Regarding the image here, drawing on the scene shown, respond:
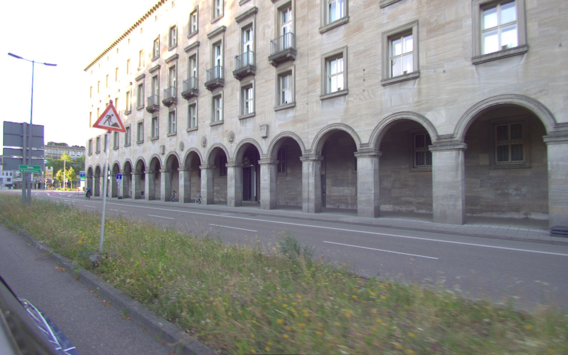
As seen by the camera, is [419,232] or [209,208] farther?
[209,208]

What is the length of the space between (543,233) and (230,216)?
549 inches

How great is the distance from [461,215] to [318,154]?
7929mm

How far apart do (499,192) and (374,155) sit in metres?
6.06

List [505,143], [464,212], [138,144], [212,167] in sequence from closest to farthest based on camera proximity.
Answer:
1. [464,212]
2. [505,143]
3. [212,167]
4. [138,144]

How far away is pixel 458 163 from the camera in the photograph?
12.3 m

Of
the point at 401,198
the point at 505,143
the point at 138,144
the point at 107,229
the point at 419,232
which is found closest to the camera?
the point at 107,229

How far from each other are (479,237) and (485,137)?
669 centimetres

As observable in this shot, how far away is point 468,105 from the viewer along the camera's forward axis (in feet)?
39.6

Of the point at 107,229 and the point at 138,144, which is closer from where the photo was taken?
the point at 107,229

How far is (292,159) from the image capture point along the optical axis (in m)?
22.8

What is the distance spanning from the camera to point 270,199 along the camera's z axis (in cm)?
1960

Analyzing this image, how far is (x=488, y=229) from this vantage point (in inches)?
434

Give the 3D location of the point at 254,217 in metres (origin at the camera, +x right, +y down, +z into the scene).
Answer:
(-1.43, 2.27, 16.69)

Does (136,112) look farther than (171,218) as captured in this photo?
Yes

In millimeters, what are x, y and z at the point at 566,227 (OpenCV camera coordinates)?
(9062, 1585, 9335)

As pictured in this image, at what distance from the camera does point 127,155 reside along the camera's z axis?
35.7 m

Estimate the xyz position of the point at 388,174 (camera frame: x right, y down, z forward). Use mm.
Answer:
(6561, -145, 17718)

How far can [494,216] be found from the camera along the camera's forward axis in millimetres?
14204

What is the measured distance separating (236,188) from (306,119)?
25.5ft

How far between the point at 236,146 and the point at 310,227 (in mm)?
11417

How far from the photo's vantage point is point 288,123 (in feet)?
60.8

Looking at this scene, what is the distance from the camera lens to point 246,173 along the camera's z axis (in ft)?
87.5
